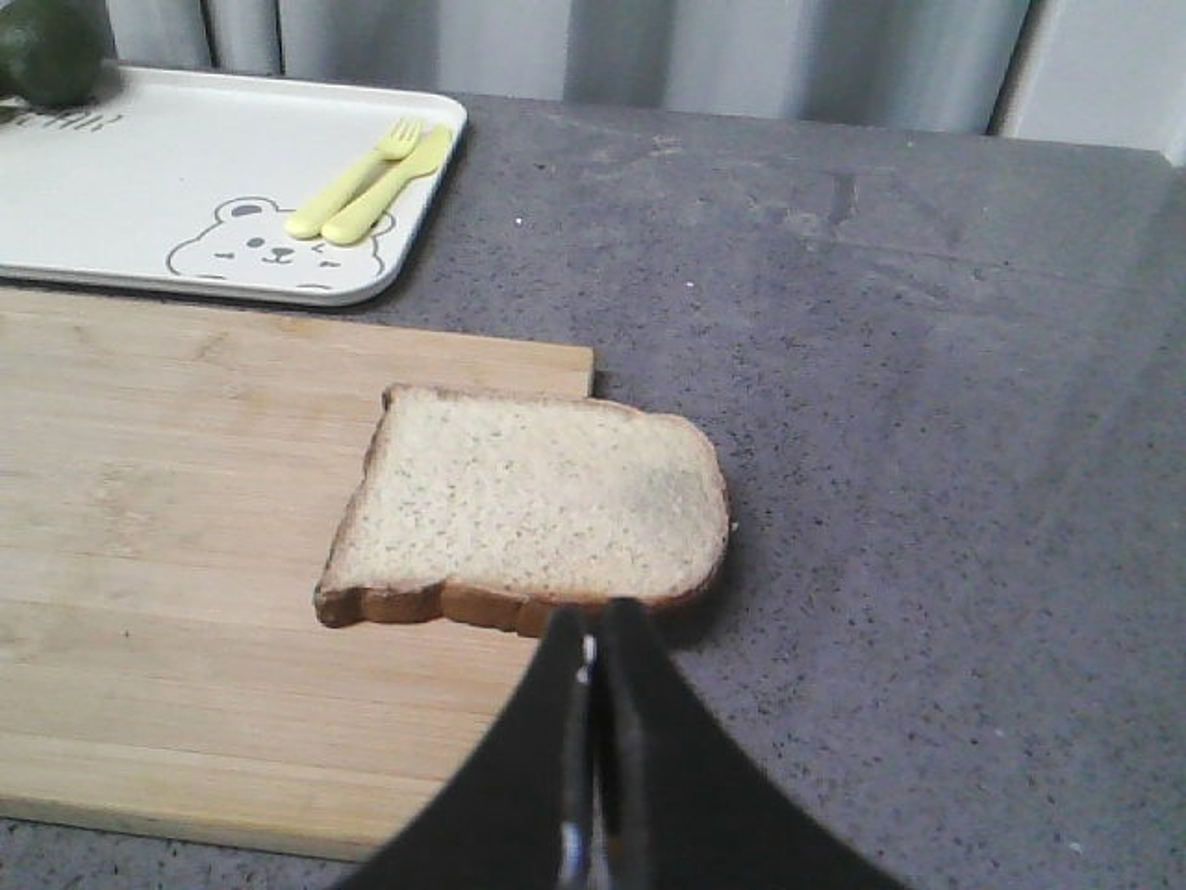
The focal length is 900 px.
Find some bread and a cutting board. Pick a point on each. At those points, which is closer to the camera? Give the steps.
Bread: at (501, 508), depth ≈ 32.7 cm
Cutting board: at (182, 444), depth ≈ 36.7 cm
Compare the depths: 32.7 < 36.7
Closer: bread
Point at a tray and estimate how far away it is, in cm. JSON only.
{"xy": [162, 186], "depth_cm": 56.1}
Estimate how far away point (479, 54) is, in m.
0.741
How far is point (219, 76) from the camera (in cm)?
67.1
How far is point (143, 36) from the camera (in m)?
0.723
